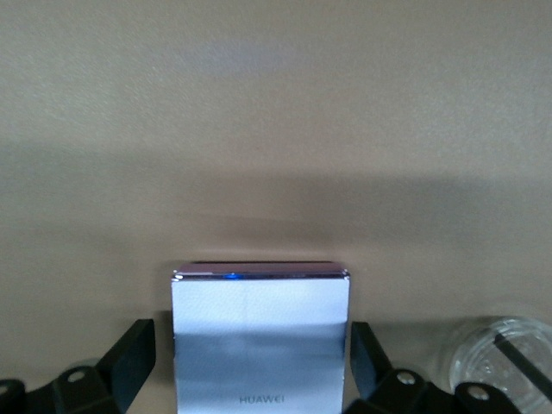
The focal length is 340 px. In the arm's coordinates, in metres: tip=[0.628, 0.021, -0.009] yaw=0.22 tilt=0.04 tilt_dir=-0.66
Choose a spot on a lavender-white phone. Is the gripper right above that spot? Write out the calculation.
Lavender-white phone: pixel (259, 333)
Where the gripper would land: (256, 329)
Gap right in the picture ≈ 0.002 m
Gap up in the picture ≈ 0.009 m
Picture right, in the arm's axes = (cos(yaw), sin(yaw)) = (cos(0.22), sin(0.22)) = (0.976, 0.218)
Picture up, in the arm's axes = (-sin(yaw), cos(yaw)) = (-0.218, 0.976)
Move = gap right * picture right + gap up * picture up = 0.002 * (0.976, 0.218) + 0.009 * (-0.218, 0.976) = (0.000, 0.009) m
Target = tip + move = (0.628, 0.021) + (0.000, 0.009) = (0.628, 0.030) m
Length of the move = sqrt(0.000^2 + 0.009^2) = 0.009 m
Lined up (within 0.02 m)? 0.009 < 0.02, so yes
